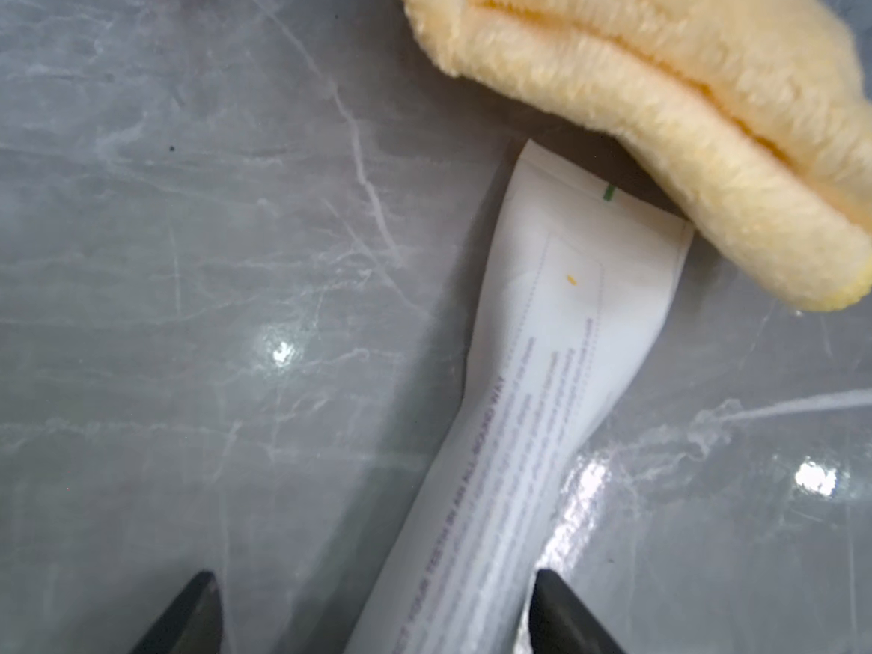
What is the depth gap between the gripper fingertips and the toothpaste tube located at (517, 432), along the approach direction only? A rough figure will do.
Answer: That'd be 2 cm.
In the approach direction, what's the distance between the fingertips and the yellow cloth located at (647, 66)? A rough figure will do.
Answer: 5 cm in the pointing direction.
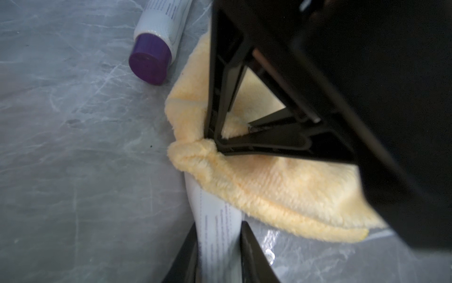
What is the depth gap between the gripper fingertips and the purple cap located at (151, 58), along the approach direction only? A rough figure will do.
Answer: That'd be 6 cm.
